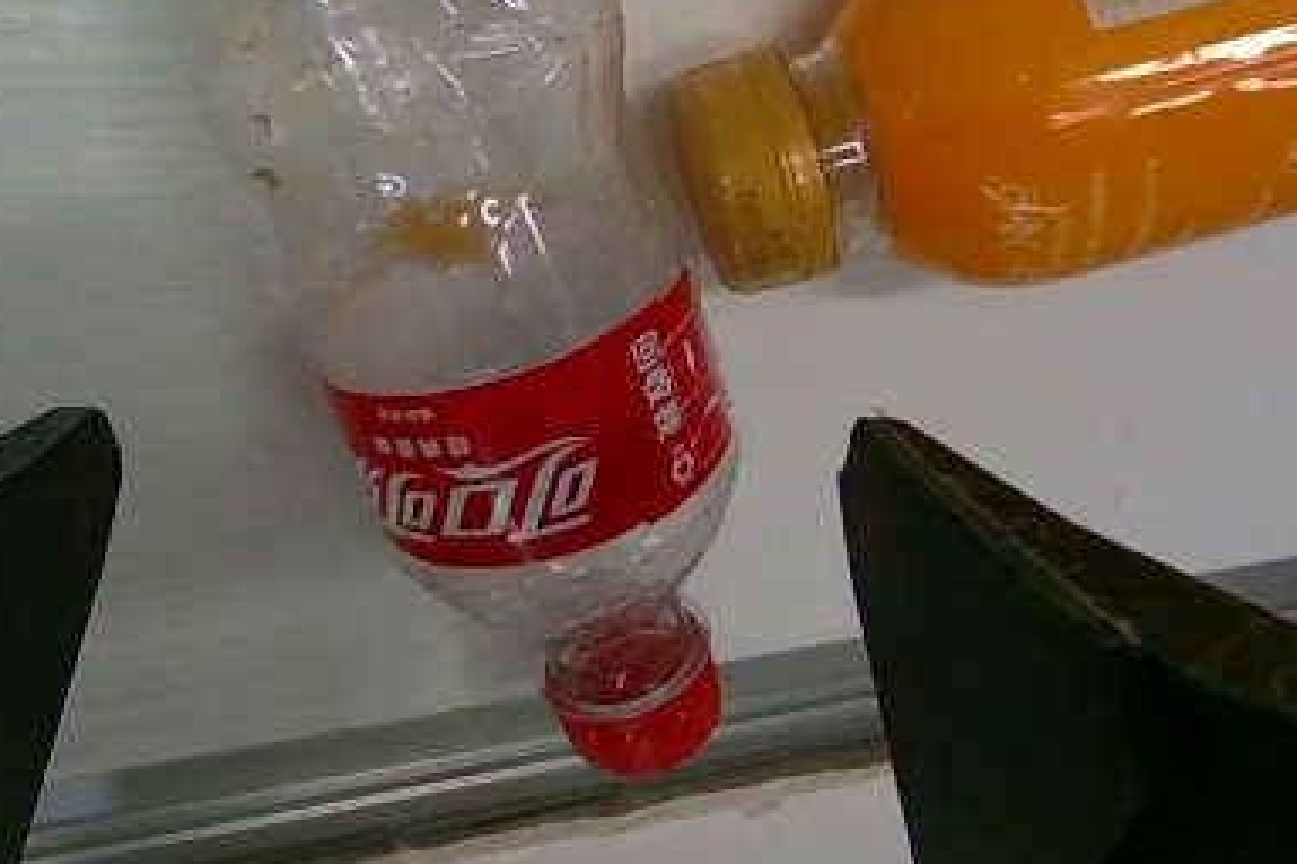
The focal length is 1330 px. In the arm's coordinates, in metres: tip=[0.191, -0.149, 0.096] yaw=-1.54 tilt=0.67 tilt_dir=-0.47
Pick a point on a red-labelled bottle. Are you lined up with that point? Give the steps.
Red-labelled bottle: at (479, 316)
Spot straight below the gripper: (390, 344)
Offset right in the image: about 0.011 m
Offset up in the image: about 0.004 m
Image right, in the arm's axes = (cos(yaw), sin(yaw)) = (cos(-1.54), sin(-1.54)) = (0.031, -1.000)
Image up, in the arm's axes = (-sin(yaw), cos(yaw)) = (1.000, 0.031)
Move = offset right * image right + offset up * image up = 0.011 * (0.031, -1.000) + 0.004 * (1.000, 0.031) = (0.004, -0.011) m
Target = tip + move = (0.191, -0.149) + (0.004, -0.011) = (0.195, -0.160) m
Length of the move = sqrt(0.004^2 + (-0.011)^2) = 0.012 m
Lined up (within 0.02 m)? 0.012 < 0.02, so yes
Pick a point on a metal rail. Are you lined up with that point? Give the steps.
Metal rail: at (343, 774)
Spot straight below the gripper: (390, 344)
Offset right in the image: about 0.002 m
Offset up in the image: about -0.109 m
Image right, in the arm's axes = (cos(yaw), sin(yaw)) = (cos(-1.54), sin(-1.54)) = (0.031, -1.000)
Image up, in the arm's axes = (-sin(yaw), cos(yaw)) = (1.000, 0.031)
Move = offset right * image right + offset up * image up = 0.002 * (0.031, -1.000) + (-0.109) * (1.000, 0.031) = (-0.109, -0.005) m
Target = tip + move = (0.191, -0.149) + (-0.109, -0.005) = (0.082, -0.154) m
Length of the move = sqrt((-0.109)^2 + (-0.005)^2) = 0.109 m
Lined up (within 0.02 m)? 0.109 >= 0.02, so no
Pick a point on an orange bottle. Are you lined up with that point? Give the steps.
Orange bottle: at (1125, 62)
Spot straight below the gripper: (390, 344)
Offset right in the image: about 0.110 m
Offset up in the image: about 0.035 m
Image right, in the arm's axes = (cos(yaw), sin(yaw)) = (cos(-1.54), sin(-1.54)) = (0.031, -1.000)
Image up, in the arm's axes = (-sin(yaw), cos(yaw)) = (1.000, 0.031)
Move = offset right * image right + offset up * image up = 0.110 * (0.031, -1.000) + 0.035 * (1.000, 0.031) = (0.038, -0.109) m
Target = tip + move = (0.191, -0.149) + (0.038, -0.109) = (0.229, -0.258) m
Length of the move = sqrt(0.038^2 + (-0.109)^2) = 0.115 m
Lined up (within 0.02 m)? 0.115 >= 0.02, so no
